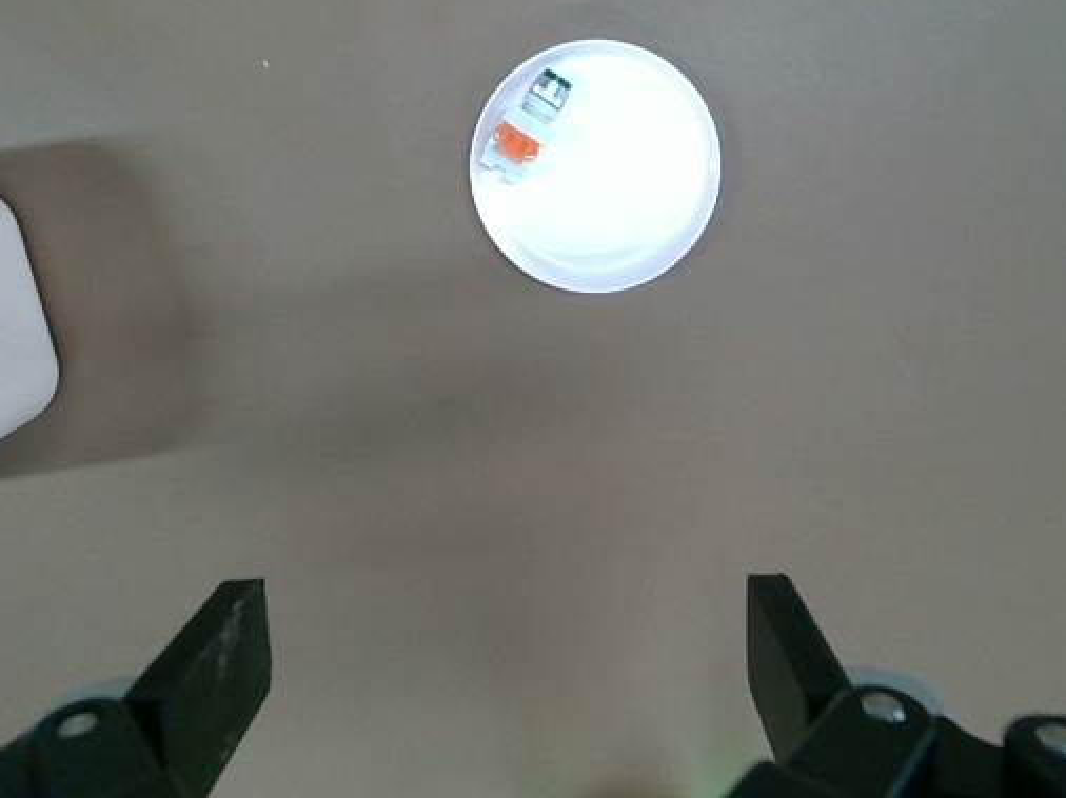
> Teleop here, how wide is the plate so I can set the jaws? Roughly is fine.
Close to 0.18 meters.
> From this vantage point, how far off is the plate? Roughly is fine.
Somewhere near 0.61 meters.
